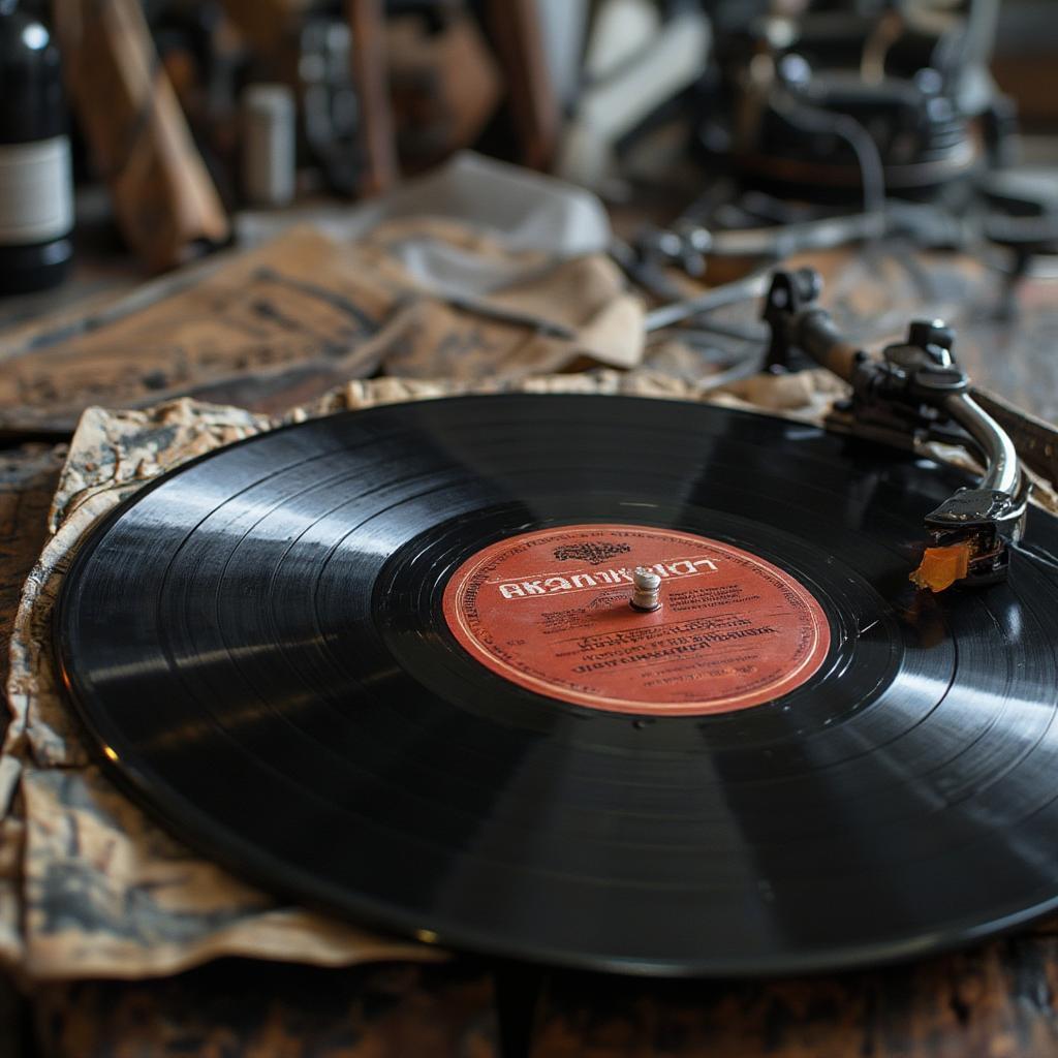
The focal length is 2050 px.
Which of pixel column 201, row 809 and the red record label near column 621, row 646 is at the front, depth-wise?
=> It looks like pixel column 201, row 809 is nearer.
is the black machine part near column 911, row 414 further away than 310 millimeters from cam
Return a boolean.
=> true
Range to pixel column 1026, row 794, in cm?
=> It's about 46.2 centimeters away.
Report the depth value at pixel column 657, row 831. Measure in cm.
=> 44.5 centimeters or so.
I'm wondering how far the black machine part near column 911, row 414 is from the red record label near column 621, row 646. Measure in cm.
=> Looks like 15.3 centimeters.
